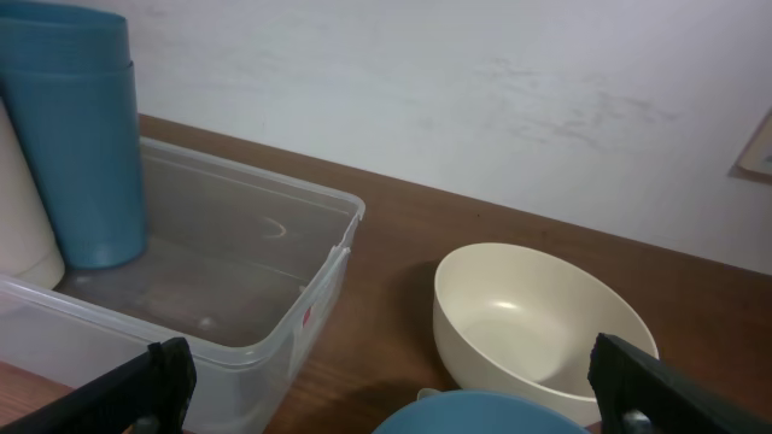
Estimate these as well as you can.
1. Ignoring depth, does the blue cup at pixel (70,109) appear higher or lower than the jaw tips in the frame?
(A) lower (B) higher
(B) higher
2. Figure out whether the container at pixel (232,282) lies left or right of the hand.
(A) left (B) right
(A) left
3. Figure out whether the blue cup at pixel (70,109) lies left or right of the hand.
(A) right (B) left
(B) left
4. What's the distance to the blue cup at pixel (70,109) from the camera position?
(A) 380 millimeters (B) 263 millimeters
(B) 263 millimeters
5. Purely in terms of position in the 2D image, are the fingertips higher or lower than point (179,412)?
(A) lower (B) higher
(B) higher
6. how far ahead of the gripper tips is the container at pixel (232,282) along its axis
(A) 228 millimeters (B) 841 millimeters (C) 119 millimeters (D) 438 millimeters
(A) 228 millimeters
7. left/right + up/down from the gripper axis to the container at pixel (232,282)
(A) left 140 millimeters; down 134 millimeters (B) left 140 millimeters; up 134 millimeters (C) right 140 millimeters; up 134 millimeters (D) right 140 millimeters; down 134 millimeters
(A) left 140 millimeters; down 134 millimeters
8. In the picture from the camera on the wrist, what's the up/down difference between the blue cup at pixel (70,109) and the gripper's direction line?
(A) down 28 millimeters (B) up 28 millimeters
(B) up 28 millimeters
